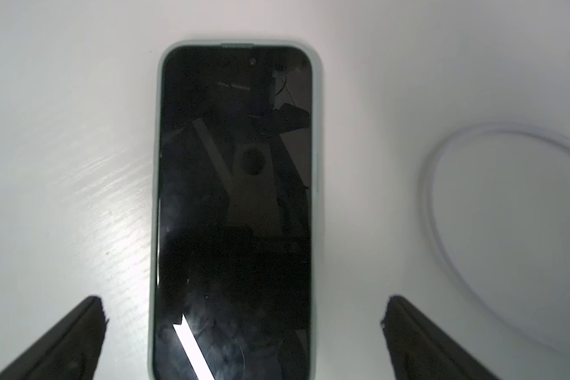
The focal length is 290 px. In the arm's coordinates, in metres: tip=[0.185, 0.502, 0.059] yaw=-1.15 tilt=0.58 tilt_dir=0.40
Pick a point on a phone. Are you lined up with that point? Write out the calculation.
Phone: at (236, 221)
Going straight down, the gripper lands at: (244, 279)
Gap right in the picture ≈ -0.004 m
Gap up in the picture ≈ 0.024 m
Picture right, in the arm's axes = (cos(yaw), sin(yaw)) = (cos(-1.15), sin(-1.15)) = (0.408, -0.913)
Picture up, in the arm's axes = (-sin(yaw), cos(yaw)) = (0.913, 0.408)
Move = gap right × picture right + gap up × picture up = -0.004 × (0.408, -0.913) + 0.024 × (0.913, 0.408) = (0.020, 0.013) m
New position = tip + move = (0.185, 0.502) + (0.020, 0.013) = (0.205, 0.515) m
Distance to move = √(0.020² + 0.013²) = 0.024 m
Lined up (within 0.02 m)? 0.024 ≥ 0.02, so no
